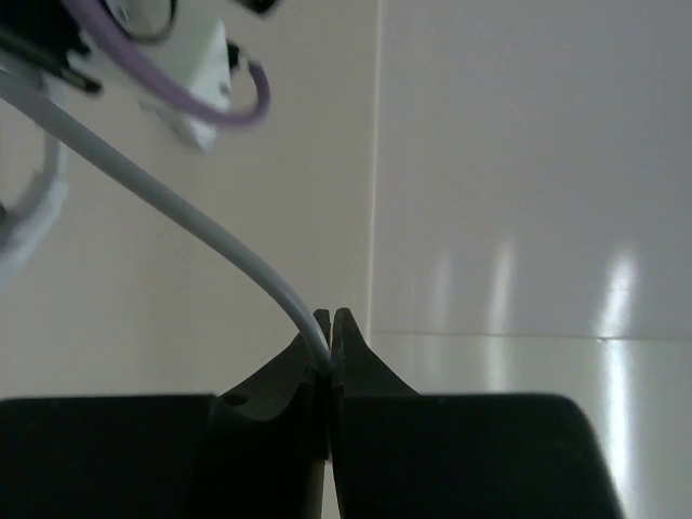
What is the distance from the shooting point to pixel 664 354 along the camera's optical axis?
649 millimetres

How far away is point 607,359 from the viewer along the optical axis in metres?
0.65

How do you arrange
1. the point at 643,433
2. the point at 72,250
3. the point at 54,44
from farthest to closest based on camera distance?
the point at 643,433 → the point at 72,250 → the point at 54,44

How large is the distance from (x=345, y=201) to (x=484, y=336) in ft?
0.95

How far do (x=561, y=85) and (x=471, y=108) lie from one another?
0.14 m

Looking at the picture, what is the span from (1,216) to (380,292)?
47.2 cm

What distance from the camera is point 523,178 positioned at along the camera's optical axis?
63.1 cm

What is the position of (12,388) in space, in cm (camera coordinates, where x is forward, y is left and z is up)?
(59.4, 47.2, -17.7)

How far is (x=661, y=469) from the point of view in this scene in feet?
2.15

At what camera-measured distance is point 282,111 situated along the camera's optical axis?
613mm

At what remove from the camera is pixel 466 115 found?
626 millimetres

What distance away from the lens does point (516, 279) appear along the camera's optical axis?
0.64 metres

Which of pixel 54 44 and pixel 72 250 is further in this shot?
pixel 72 250

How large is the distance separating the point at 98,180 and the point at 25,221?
1.325 ft

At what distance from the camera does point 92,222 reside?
1.950 ft

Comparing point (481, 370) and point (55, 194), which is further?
point (481, 370)

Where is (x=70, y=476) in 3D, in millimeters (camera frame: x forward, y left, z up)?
(30, 20, -15)

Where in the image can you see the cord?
[162,195]
